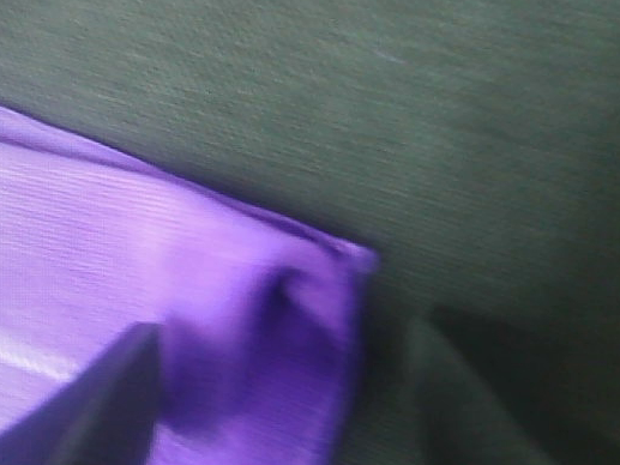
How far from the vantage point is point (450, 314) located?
113 mm

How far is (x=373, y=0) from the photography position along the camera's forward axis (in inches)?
4.39

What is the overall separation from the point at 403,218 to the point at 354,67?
3.0cm

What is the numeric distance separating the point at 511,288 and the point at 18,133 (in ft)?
0.345

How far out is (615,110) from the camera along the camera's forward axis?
0.105 m

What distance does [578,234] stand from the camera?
4.24 inches

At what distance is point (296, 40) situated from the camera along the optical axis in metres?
0.115

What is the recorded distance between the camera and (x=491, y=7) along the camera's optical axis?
0.354 ft

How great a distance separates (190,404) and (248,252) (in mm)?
34

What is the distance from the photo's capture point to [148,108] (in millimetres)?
121

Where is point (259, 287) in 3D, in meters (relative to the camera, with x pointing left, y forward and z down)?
(0.010, 0.117, 0.011)

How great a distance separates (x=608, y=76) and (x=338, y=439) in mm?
82

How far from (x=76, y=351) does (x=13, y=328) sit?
0.015 m

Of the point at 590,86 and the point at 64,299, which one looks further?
the point at 64,299

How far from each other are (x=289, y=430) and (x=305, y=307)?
0.024 metres

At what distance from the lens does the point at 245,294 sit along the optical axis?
0.118m

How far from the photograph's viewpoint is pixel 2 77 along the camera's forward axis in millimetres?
127

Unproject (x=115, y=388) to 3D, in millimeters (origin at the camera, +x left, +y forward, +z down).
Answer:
(30, 93, 24)

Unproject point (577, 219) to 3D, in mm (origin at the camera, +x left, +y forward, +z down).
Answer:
(-46, 108, -2)
